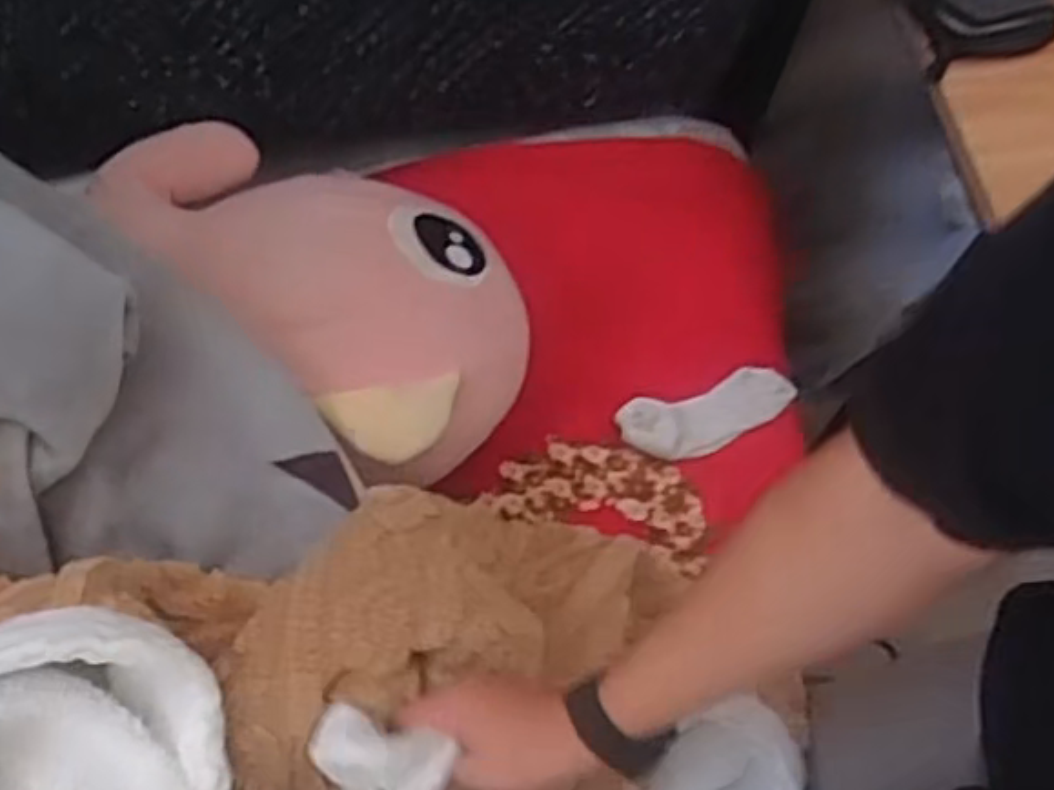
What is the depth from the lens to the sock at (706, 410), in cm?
93.5
